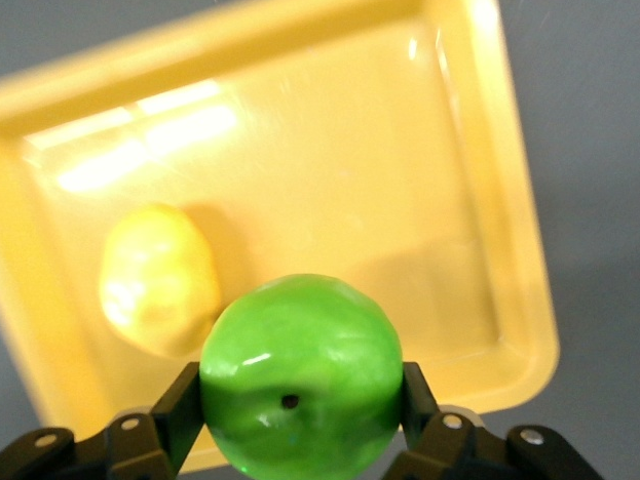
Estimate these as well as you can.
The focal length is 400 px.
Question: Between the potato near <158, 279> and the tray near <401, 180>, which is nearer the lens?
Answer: The potato is in front.

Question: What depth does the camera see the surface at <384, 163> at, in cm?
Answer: Around 24.5 centimeters.

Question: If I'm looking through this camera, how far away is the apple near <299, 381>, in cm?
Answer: Around 12.1 centimeters.

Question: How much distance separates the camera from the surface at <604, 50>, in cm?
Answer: About 22.9 centimeters from the camera.

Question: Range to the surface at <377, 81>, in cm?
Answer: Close to 23.7 centimeters.

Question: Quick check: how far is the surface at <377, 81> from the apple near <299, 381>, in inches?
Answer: Roughly 7.3 inches in a straight line.

